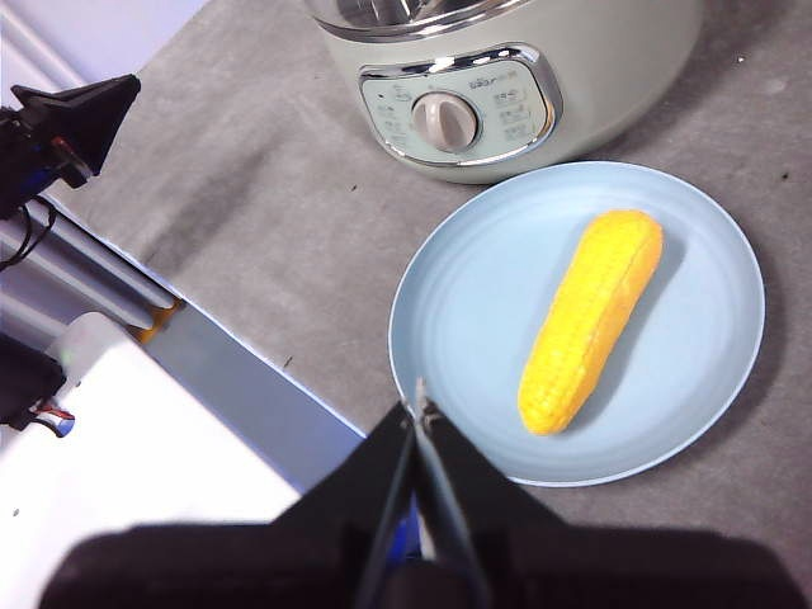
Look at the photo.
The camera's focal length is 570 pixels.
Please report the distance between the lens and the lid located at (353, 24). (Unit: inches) about 13.4 in
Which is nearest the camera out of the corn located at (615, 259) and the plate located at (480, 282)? the corn
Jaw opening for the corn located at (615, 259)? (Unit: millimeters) about 37 mm
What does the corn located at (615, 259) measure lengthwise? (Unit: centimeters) about 13.0 cm
